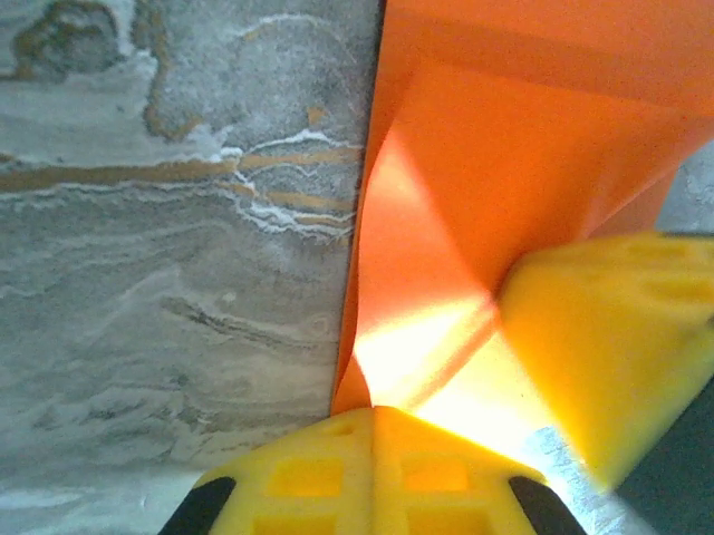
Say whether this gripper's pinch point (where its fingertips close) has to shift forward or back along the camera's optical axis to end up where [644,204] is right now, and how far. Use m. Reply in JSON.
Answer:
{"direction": "forward", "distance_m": 0.018}

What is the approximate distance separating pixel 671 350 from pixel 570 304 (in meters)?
0.018

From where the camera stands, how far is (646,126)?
9.6cm

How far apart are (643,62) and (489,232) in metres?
0.048

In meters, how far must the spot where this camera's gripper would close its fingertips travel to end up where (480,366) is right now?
0.031

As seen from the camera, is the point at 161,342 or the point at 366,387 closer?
the point at 161,342

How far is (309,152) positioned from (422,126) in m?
0.019

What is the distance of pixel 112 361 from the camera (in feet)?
0.193

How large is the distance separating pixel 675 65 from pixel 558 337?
65mm

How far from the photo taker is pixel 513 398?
12.0 centimetres

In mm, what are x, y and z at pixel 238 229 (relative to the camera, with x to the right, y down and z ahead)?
(-17, -5, 60)

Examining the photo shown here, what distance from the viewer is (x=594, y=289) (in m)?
0.075

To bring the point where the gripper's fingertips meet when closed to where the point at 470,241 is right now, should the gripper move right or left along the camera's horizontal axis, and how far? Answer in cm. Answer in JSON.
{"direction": "right", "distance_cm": 1.9}

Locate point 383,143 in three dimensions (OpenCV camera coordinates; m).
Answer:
(0.003, -0.019, 0.066)

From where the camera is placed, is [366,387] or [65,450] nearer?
[65,450]

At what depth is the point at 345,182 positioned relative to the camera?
0.216ft

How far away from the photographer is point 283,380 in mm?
76

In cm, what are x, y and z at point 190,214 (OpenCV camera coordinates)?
(-2.2, -0.7, 5.6)

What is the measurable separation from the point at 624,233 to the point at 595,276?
40 mm

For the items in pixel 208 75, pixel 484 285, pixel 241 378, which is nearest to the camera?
pixel 208 75

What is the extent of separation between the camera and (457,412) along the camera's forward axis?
0.358 ft

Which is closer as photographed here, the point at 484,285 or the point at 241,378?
the point at 241,378

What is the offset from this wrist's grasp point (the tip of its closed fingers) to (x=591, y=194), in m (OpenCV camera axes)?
(0.049, -0.051, 0.003)

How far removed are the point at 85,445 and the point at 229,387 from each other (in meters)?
0.021

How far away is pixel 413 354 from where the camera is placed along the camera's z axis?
0.295ft

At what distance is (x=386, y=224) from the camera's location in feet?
0.238

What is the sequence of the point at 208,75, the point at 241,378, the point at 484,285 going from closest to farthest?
the point at 208,75, the point at 241,378, the point at 484,285
